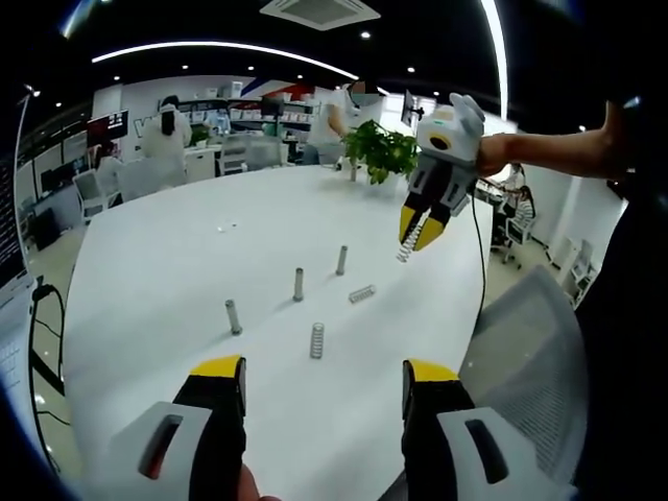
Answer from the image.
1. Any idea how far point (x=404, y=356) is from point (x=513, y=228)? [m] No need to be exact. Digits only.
2.95
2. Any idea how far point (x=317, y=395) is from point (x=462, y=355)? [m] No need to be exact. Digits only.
0.23
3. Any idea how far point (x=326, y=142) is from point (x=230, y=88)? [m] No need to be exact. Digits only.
5.03
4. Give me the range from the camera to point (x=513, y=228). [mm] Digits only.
2086
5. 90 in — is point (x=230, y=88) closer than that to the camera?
no
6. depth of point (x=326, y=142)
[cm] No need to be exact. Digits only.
142
